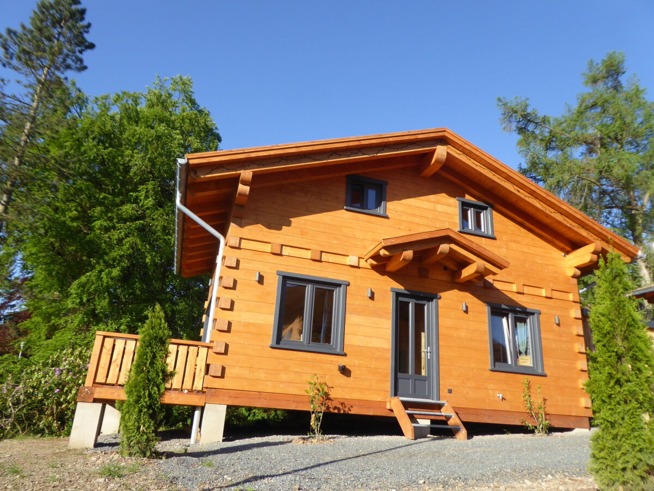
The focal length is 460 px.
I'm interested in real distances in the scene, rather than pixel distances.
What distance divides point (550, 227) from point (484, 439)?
232 inches

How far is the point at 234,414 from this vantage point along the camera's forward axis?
11.3m

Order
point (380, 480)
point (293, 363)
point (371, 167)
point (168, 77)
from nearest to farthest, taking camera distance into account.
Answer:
1. point (380, 480)
2. point (293, 363)
3. point (371, 167)
4. point (168, 77)

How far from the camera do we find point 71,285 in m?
17.2

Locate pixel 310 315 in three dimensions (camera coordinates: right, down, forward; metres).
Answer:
(-0.31, 1.37, 8.88)

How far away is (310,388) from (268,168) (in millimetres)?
4221

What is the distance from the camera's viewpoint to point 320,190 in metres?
9.80

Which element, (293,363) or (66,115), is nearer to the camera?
(293,363)

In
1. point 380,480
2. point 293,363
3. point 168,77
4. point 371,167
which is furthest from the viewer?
point 168,77

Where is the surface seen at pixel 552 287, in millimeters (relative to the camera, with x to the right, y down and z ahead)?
(5485, 1025, 11055)

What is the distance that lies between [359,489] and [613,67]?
84.5ft

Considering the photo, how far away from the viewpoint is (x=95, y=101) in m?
20.8

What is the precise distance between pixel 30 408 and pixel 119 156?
12.2 m

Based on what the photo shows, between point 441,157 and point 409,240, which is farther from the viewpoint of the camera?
point 441,157

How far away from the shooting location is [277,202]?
30.5ft

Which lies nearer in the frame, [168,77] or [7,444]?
[7,444]

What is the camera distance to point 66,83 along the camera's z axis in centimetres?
1240

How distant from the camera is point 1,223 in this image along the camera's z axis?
10633 mm

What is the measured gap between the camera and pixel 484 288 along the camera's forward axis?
1041 cm

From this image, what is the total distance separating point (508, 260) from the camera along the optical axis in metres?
10.9

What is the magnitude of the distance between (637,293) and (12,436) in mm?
15218

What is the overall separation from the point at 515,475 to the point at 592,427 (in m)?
7.01

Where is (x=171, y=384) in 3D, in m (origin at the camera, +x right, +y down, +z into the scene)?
(-2.54, 2.27, 7.44)
